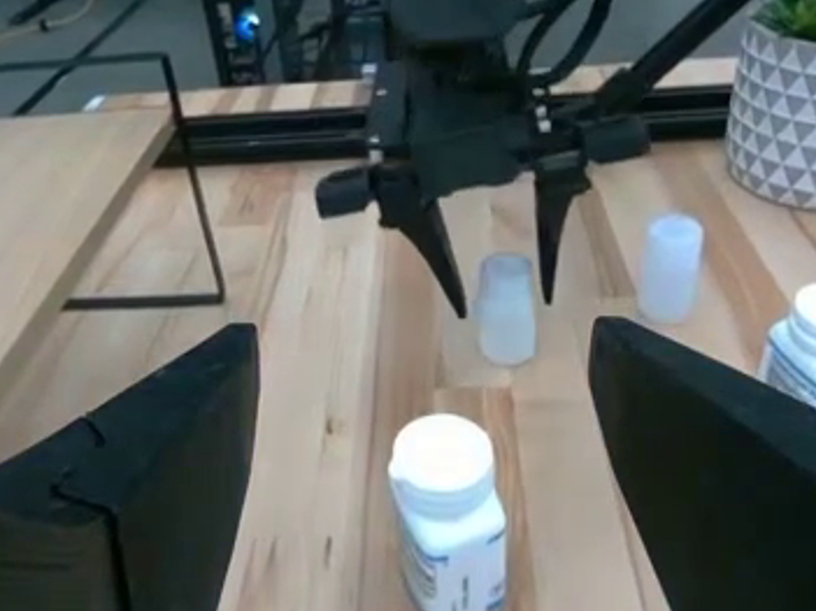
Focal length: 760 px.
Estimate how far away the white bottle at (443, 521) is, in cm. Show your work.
True size ≈ 4.0 cm
Endpoints: (401, 528), (502, 512)
Size in pixels = √((502 − 401)² + (528 − 512)²) = 102 px
Depth = focal length × true size / size in pixels = 760 × 4.0 / 102 = 29.8 cm
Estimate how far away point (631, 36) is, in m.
3.08
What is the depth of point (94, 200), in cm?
36.2
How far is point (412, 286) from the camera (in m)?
0.53
